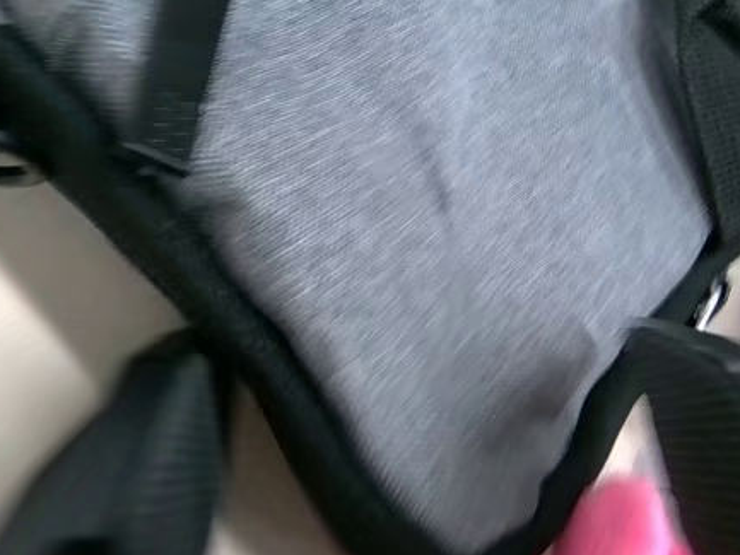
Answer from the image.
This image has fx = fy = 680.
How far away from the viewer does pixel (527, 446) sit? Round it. 10 cm.
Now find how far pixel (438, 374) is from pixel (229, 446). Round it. 3 cm.
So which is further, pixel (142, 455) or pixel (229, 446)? Pixel (229, 446).
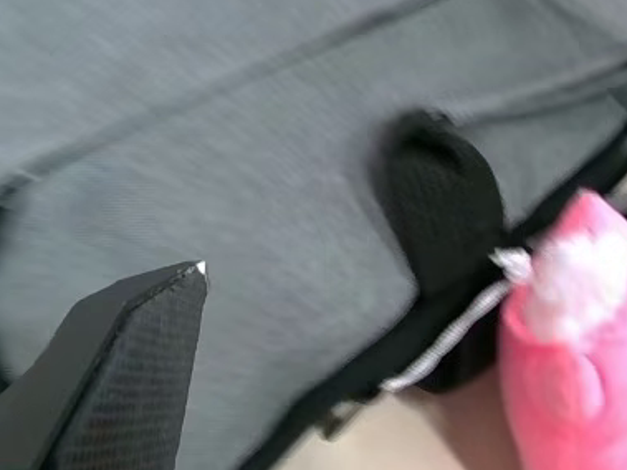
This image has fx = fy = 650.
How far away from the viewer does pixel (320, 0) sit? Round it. 21 cm.
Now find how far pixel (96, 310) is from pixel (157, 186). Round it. 8 cm.
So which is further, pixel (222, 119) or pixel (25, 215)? Pixel (222, 119).
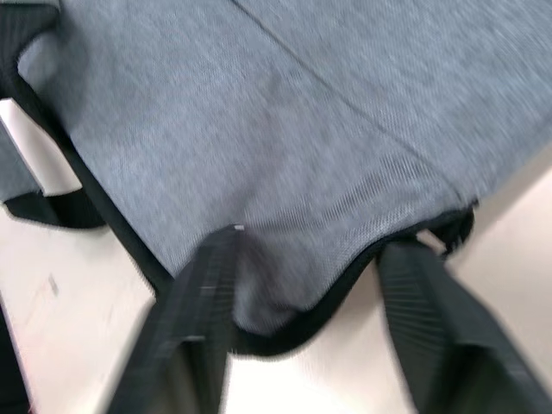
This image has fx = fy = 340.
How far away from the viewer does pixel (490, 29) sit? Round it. 9 cm.
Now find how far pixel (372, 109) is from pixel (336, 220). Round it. 3 cm.
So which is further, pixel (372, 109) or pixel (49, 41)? Pixel (49, 41).
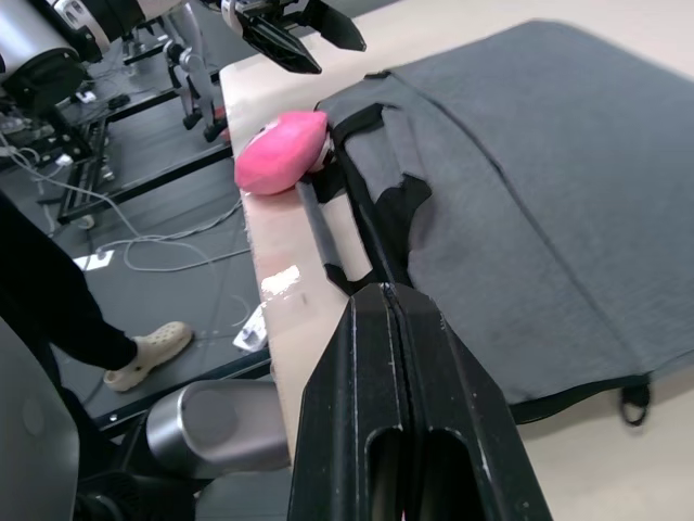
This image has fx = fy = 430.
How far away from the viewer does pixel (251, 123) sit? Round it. 51 cm.
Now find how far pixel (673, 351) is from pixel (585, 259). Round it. 6 cm.
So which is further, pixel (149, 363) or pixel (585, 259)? Pixel (149, 363).
